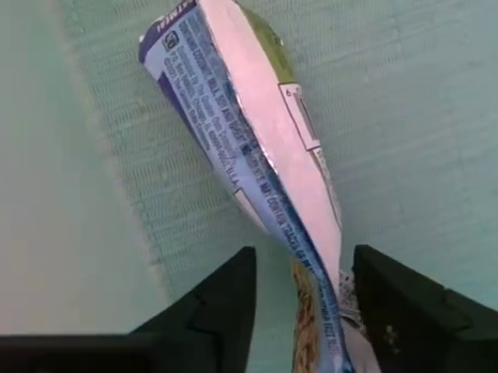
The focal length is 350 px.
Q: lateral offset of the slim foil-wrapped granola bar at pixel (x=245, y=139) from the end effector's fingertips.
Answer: left: 1.6 cm
